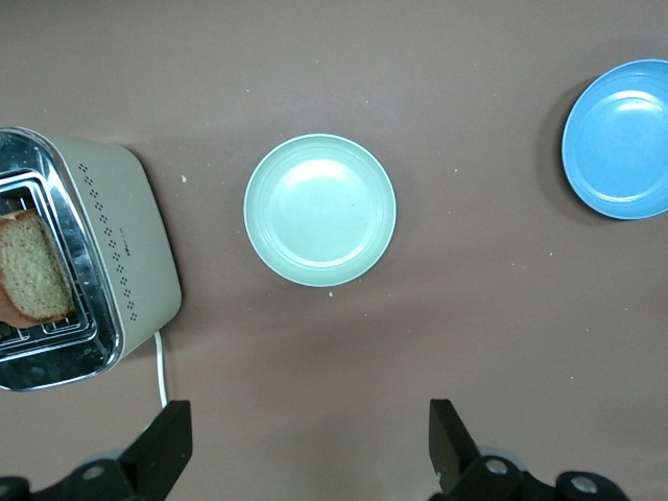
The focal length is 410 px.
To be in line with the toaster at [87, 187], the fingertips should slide 23.5 cm left.
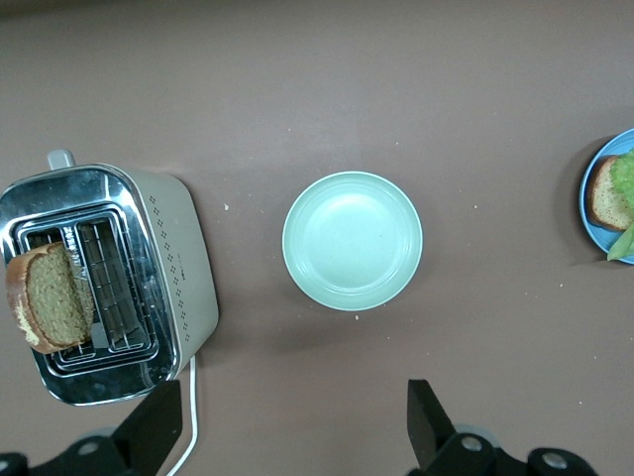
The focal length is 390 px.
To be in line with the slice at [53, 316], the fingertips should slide 24.7 cm left.
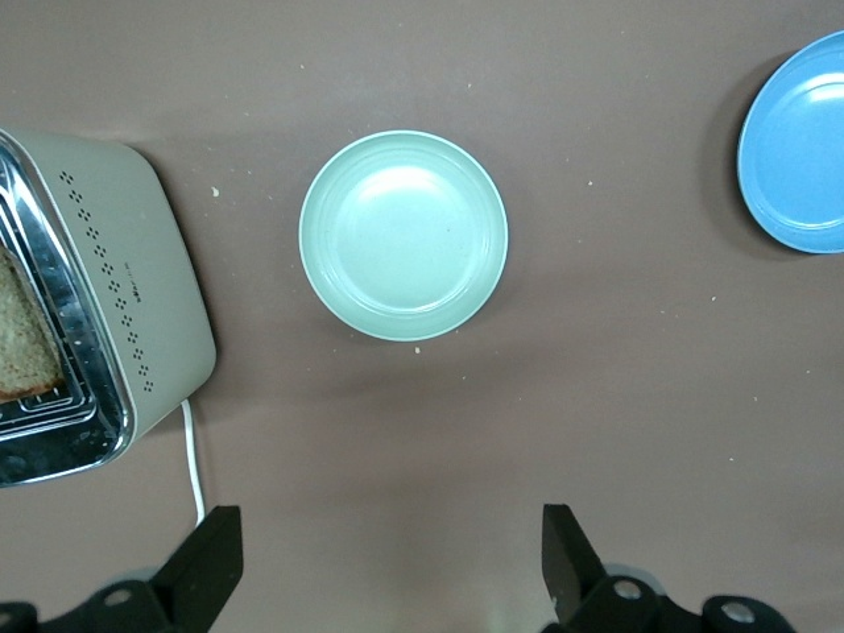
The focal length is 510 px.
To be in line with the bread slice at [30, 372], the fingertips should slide 25.8 cm left.
